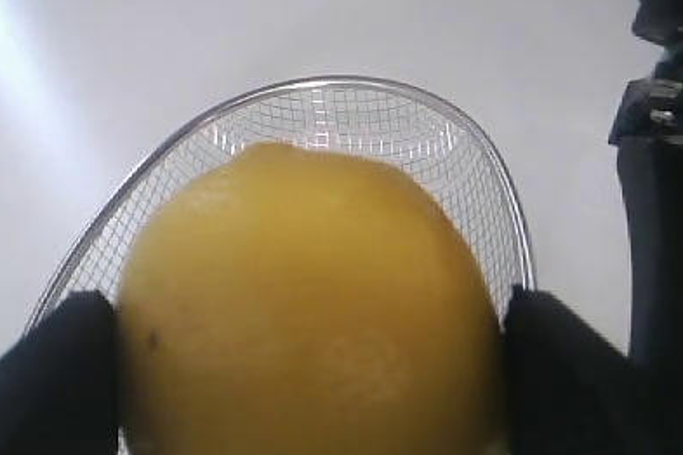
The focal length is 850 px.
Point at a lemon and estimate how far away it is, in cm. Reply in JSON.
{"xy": [311, 396], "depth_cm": 9.7}
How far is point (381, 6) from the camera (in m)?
0.621
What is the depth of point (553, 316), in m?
0.105
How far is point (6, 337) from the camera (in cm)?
44.8
